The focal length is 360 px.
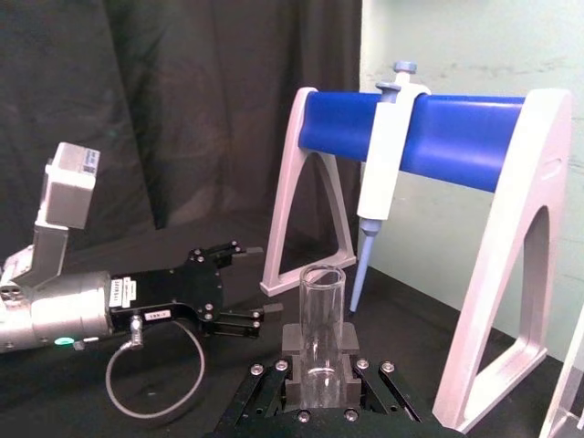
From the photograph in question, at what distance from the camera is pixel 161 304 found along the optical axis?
0.31 m

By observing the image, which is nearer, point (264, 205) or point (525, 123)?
point (525, 123)

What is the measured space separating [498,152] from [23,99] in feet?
2.15

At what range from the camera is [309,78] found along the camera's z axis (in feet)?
2.58

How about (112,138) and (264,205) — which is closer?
(112,138)

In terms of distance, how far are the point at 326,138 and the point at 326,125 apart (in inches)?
0.59

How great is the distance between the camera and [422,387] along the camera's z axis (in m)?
0.36

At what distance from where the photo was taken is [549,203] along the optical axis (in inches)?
10.57

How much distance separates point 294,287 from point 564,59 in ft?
1.76

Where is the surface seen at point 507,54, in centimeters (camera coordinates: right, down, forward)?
(36.5, -27.9, 59.9)

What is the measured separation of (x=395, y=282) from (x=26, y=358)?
482mm

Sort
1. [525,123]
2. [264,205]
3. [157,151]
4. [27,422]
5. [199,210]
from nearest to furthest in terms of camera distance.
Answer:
1. [525,123]
2. [27,422]
3. [157,151]
4. [199,210]
5. [264,205]

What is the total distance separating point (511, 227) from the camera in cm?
24.8

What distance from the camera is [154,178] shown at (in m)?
0.72

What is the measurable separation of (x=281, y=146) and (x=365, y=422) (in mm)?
775

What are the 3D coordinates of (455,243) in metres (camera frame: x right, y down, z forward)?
(0.358, 0.051, 0.780)

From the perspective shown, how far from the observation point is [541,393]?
345 mm

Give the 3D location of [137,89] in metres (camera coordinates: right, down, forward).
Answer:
(-0.280, -0.237, 0.650)

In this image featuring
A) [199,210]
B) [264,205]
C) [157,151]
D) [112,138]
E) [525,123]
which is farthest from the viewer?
[264,205]

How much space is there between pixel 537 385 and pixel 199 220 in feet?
2.12

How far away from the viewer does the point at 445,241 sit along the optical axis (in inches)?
31.51

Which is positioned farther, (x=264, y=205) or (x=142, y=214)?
(x=264, y=205)

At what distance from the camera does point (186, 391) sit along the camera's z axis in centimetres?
36.2
